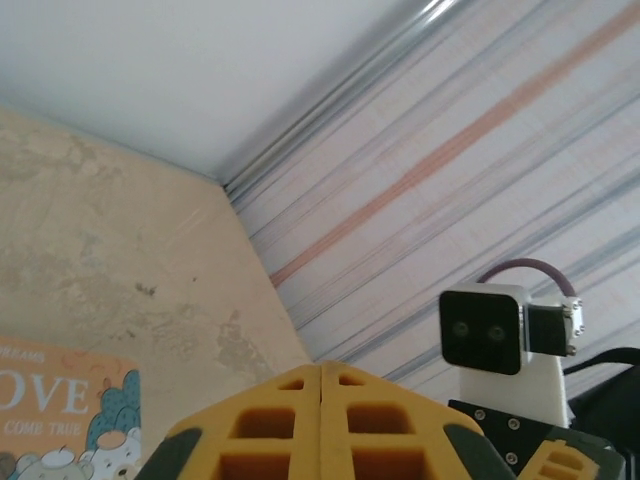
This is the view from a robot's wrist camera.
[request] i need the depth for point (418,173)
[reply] Seen from the camera, point (418,173) lies at a depth of 0.772m.
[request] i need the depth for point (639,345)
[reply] Seen from the camera, point (639,345) lies at a depth of 0.597m.
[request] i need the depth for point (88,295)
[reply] Seen from the camera, point (88,295) lies at a depth of 0.429m.
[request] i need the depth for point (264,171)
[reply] Seen from the camera, point (264,171) lies at a depth of 0.923m.
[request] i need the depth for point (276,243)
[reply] Seen from the camera, point (276,243) lies at a depth of 0.890m.
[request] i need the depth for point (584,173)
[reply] Seen from the camera, point (584,173) lies at a depth of 0.654m.
